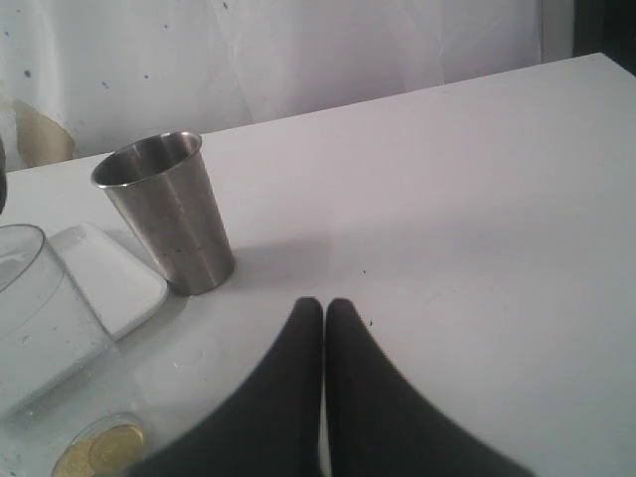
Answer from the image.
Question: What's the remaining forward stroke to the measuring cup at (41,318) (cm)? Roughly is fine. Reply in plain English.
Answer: It's 11 centimetres.

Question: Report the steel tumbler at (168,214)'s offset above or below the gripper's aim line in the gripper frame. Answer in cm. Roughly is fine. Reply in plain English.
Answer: The gripper's vertical error to the steel tumbler at (168,214), expressed in its own frame, is 6 centimetres down.

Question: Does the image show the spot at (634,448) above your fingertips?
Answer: No.

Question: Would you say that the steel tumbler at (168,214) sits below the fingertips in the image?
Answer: No.

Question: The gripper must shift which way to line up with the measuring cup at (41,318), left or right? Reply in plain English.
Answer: Left!

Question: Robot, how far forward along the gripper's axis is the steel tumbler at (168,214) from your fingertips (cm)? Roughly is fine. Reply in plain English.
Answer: About 28 centimetres along the axis.

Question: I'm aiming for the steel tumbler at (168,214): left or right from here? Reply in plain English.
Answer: That's left.

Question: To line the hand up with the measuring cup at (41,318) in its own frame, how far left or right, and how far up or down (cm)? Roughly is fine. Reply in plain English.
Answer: The gripper should go 13 centimetres to the left and 5 centimetres down.

